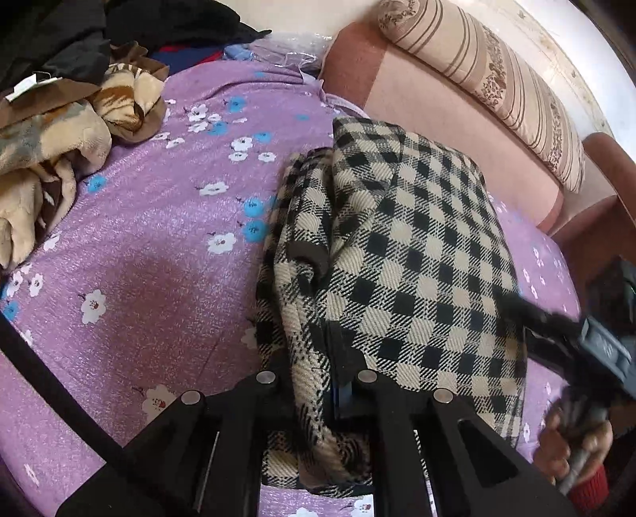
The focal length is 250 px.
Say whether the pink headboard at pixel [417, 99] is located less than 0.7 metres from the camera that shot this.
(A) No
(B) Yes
(B)
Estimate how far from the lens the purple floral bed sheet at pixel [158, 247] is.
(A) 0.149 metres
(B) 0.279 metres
(A)
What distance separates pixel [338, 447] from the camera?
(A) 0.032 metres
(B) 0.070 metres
(B)
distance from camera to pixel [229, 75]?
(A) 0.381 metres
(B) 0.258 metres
(B)
